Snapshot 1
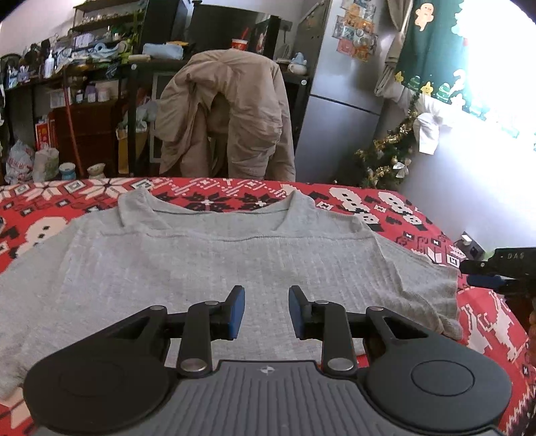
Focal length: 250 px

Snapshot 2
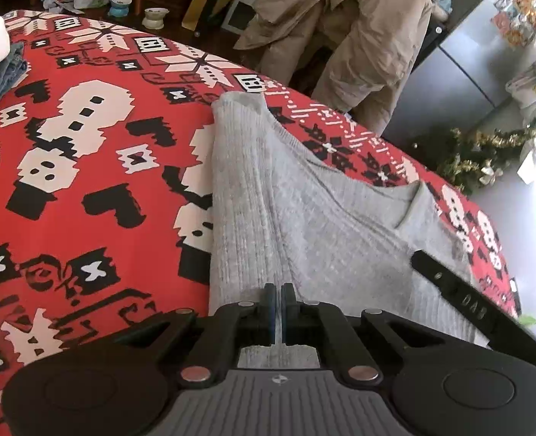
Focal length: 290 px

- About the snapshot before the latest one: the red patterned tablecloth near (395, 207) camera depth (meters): 0.469
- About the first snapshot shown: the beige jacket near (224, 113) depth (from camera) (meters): 0.834
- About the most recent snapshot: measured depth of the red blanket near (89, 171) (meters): 0.167
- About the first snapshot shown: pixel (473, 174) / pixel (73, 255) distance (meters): 1.293
